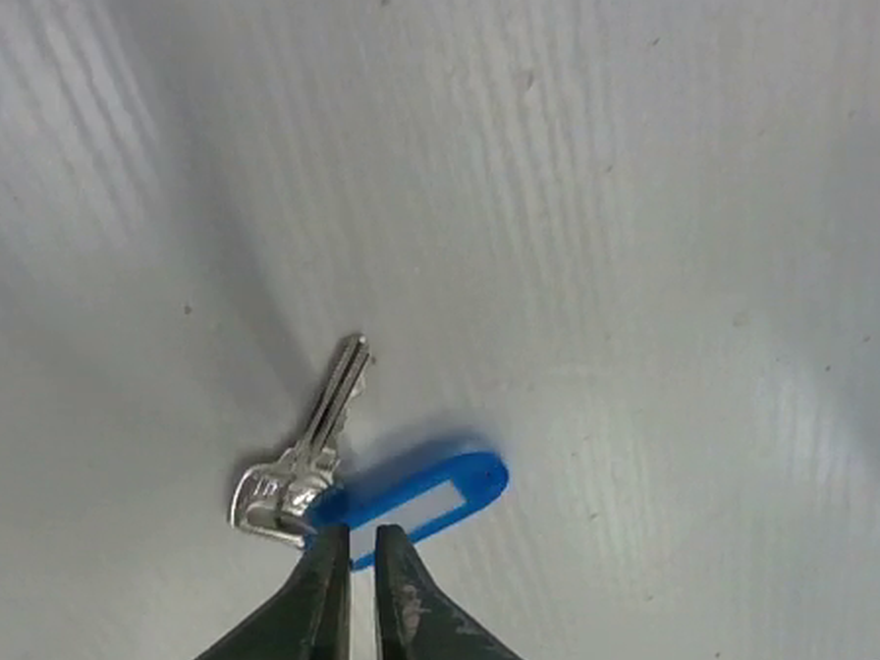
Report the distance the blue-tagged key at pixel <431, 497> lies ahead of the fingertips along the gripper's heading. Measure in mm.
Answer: 18 mm
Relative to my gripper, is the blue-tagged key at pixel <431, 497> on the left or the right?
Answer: Right
